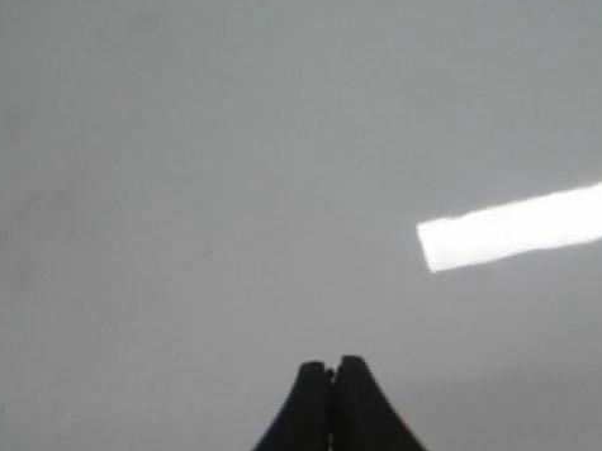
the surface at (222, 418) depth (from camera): 11.0 in
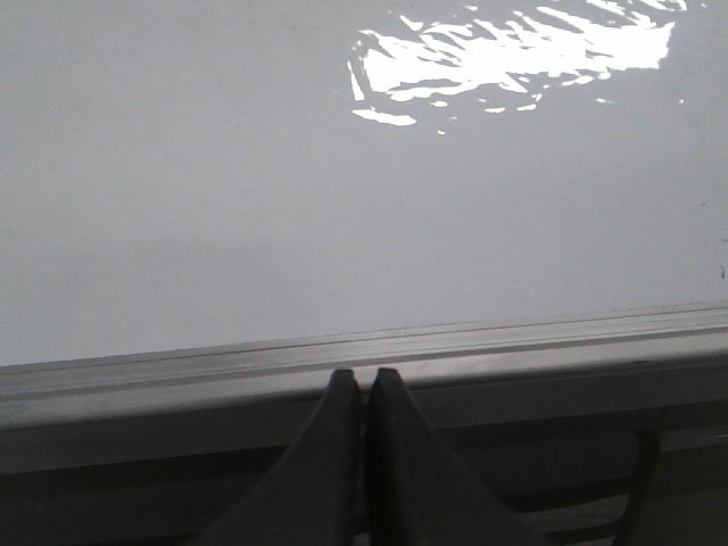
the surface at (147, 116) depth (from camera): 7.8 in
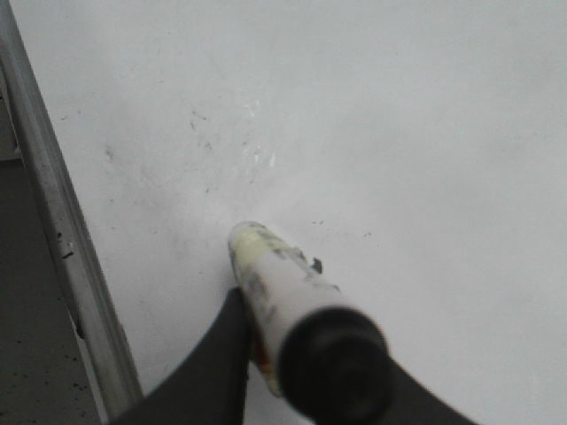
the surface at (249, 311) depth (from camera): 3.8 in
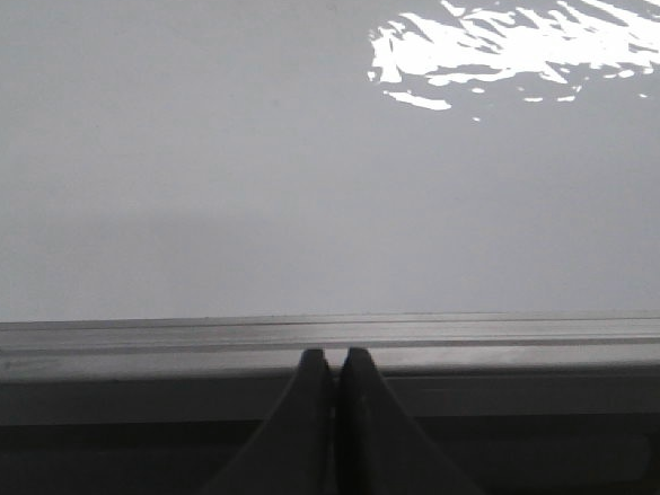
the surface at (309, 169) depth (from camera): 7.7 in
